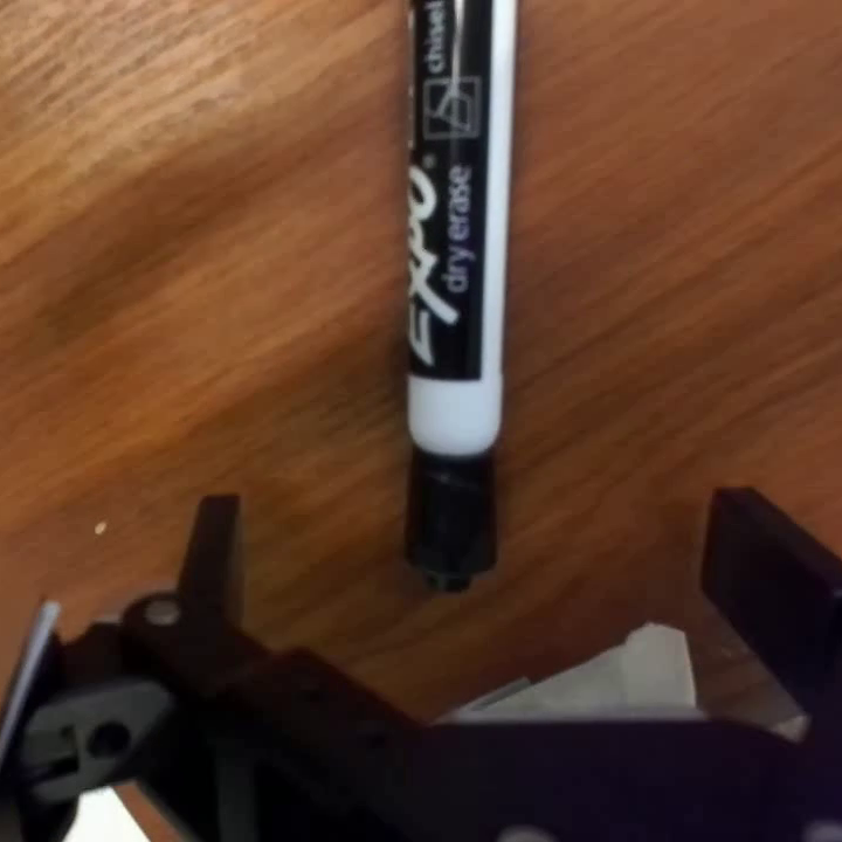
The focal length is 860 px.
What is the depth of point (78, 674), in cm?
11.1
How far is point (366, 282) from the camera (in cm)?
16.1
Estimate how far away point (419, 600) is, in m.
0.18
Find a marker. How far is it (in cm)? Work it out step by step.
Pixel: (456, 294)
Edges: (408, 295), (506, 296)
Size in pixels = sqrt((506 - 408)**2 + (296 - 295)**2) = 98 px
True size ~ 1.7 cm
Distance from the camera = focal length * true size / size in pixels = 860 * 1.7 / 98 = 14.9 cm
